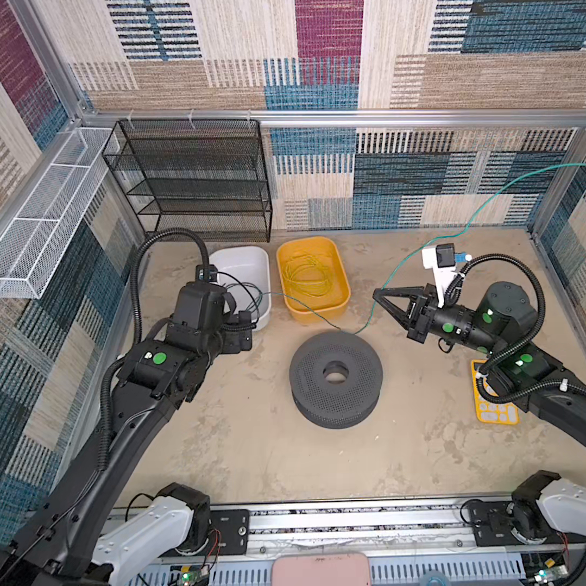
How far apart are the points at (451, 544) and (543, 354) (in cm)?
41.4
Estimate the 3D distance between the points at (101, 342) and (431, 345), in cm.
82.4
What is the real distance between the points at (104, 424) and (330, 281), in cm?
71.4
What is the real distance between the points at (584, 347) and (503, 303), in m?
0.664
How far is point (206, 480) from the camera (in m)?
0.801
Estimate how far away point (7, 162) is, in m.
0.748
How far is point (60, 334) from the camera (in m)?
0.876
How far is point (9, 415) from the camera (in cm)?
73.4
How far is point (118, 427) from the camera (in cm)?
44.5
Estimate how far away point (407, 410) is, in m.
0.900
